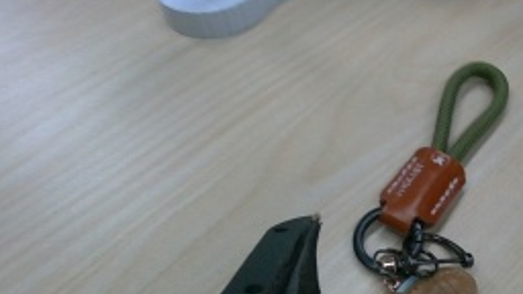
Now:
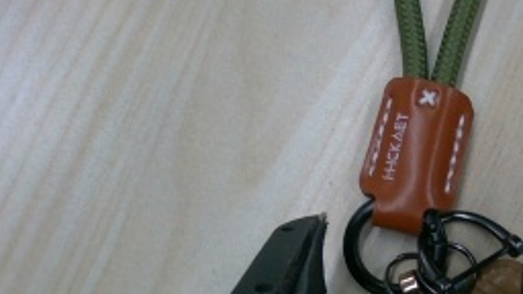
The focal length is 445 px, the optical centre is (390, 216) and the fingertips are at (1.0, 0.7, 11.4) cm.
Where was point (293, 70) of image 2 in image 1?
[364, 131]
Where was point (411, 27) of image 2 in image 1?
[443, 127]
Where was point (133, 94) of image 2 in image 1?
[262, 116]
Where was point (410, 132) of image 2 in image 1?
[422, 175]
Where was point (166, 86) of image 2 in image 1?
[284, 118]
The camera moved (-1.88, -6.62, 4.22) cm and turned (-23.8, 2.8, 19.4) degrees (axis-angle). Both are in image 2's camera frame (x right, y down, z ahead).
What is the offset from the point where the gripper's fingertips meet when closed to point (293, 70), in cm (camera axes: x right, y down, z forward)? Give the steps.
Match in image 1: (364, 131)
Lens distortion: small
Corrected for the turn = (364, 131) rotated by (23.8, -2.8, -19.4) degrees = (268, -66)
Disparity in y = -66 - 70 = -136 px
Pixels from centre = -66 - 216 = -282 px
Depth = (focal length * move down - pixels from centre * move ahead) / disparity = (445 * (-6.62) - (-282) * 4.22) / (-136) = (-2945.9 - (-1190.04)) / (-136) = -1755.86 / (-136) = 12.9 cm
Right of the camera = (x - centre x) * depth / focal length = (293 - 390) * 12.9 / 445 = -2.8 cm
Down from the camera = (y - centre y) * depth / focal length = (70 - 216) * 12.9 / 445 = -4.2 cm
Offset = (right, down, depth) - fingertips = (-2.8, -4.2, 12.9) - (1.0, 0.7, 11.4) = (-3.8, -4.9, 1.5) cm
Is that point where the fingertips would close? no
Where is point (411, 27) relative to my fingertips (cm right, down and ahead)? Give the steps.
Match in image 1: (443, 127)
Lens distortion: small
Corrected for the turn = (443, 127) rotated by (23.8, -2.8, -19.4) degrees = (355, -105)
Disparity in y = -105 - 27 = -132 px
Pixels from centre = -105 - 216 = -321 px
Depth = (focal length * move down - pixels from centre * move ahead) / disparity = (445 * (-6.62) - (-321) * 4.22) / (-132) = (-2945.9 - (-1354.62)) / (-132) = -1591.28 / (-132) = 12.1 cm
Right of the camera = (x - centre x) * depth / focal length = (411 - 390) * 12.1 / 445 = 0.6 cm
Down from the camera = (y - centre y) * depth / focal length = (27 - 216) * 12.1 / 445 = -5.1 cm
Offset = (right, down, depth) - fingertips = (0.6, -5.1, 12.1) - (1.0, 0.7, 11.4) = (-0.4, -5.8, 0.7) cm
Is that point where the fingertips would close? no
